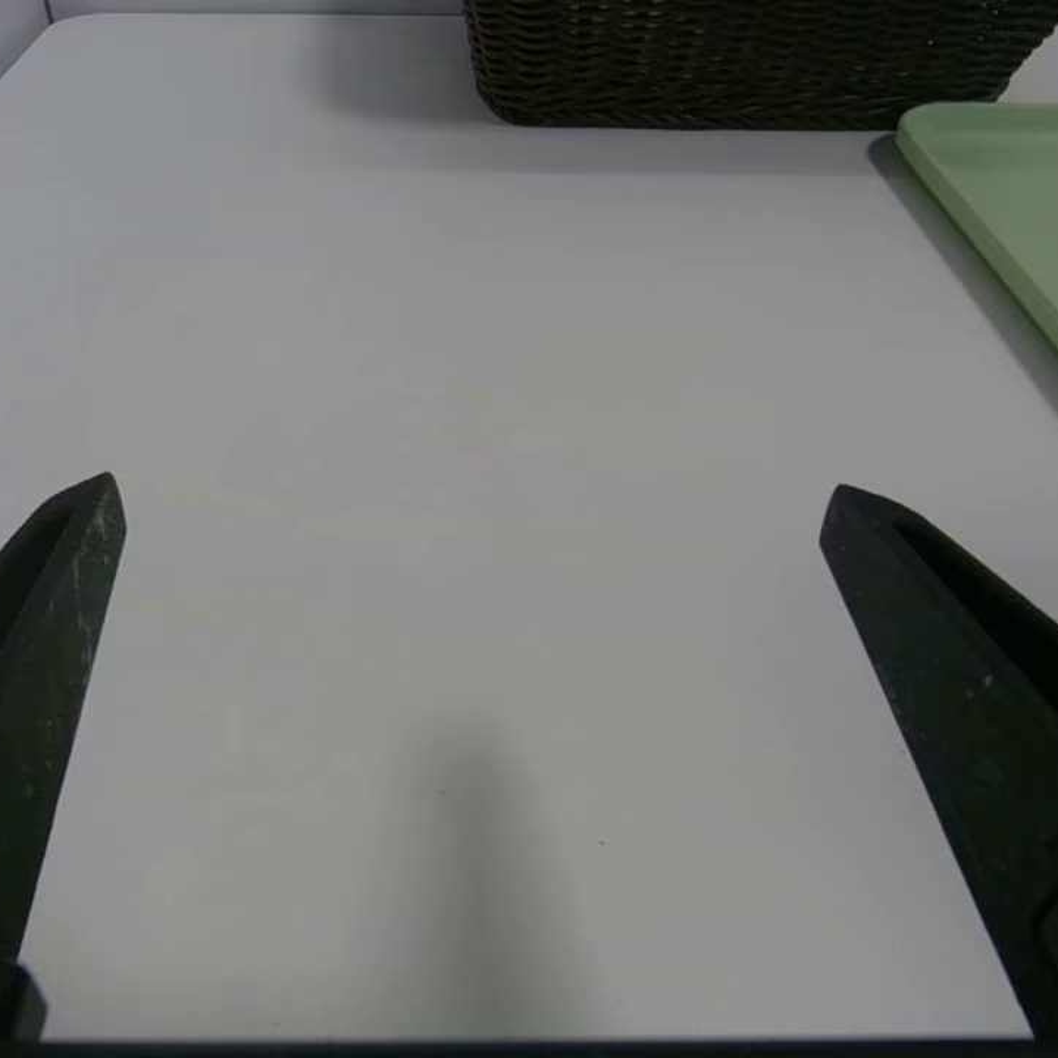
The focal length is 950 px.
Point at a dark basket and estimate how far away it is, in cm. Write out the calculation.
Position in the image: (751, 68)
Edge pixels: (472, 66), (1020, 66)
Apparent span = 1020 - 472 = 548 px
True span ≈ 24.0 cm
Depth = focal length · true span / apparent span = 950 · 24.0 / 548 = 41.6 cm
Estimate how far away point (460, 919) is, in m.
0.176
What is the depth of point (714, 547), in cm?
24.4
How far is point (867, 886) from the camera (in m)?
0.180
